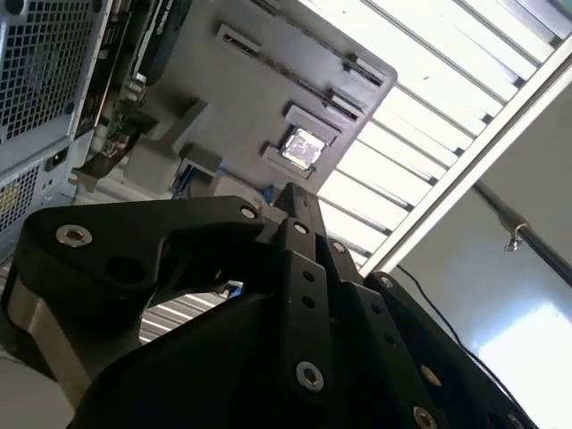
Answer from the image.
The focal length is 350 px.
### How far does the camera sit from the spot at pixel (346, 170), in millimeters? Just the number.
382

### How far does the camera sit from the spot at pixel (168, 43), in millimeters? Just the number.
268

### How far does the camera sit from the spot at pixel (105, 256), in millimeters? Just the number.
70

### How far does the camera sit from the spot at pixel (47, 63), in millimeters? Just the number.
223

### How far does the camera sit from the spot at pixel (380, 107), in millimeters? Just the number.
346

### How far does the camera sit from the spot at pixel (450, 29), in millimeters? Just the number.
310

